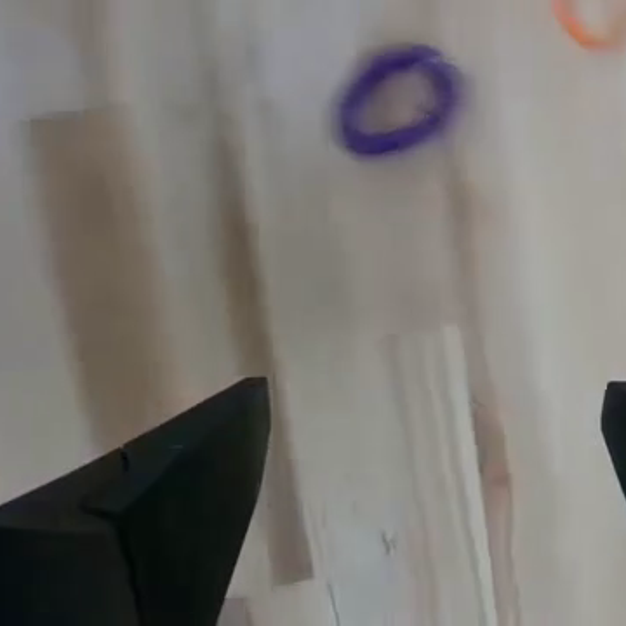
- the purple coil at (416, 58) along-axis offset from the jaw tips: 18 cm
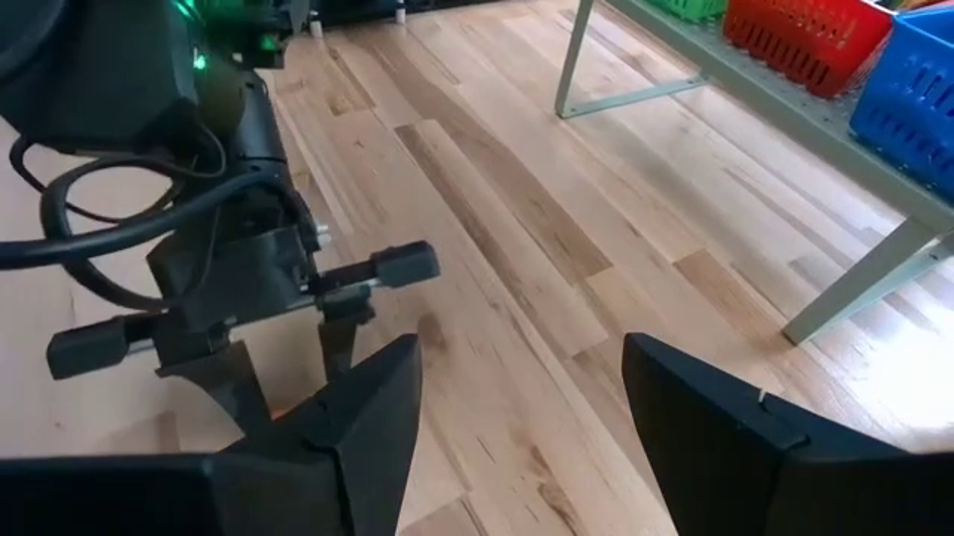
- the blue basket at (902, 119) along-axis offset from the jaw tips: 16 cm
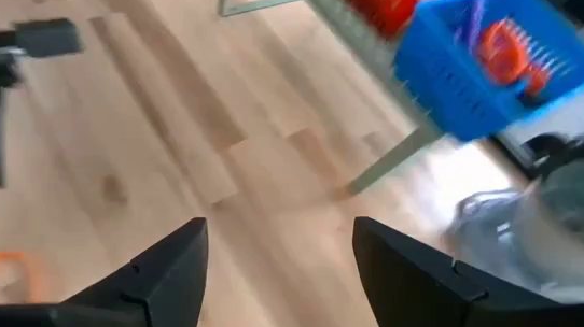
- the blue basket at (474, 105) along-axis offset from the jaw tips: 15 cm
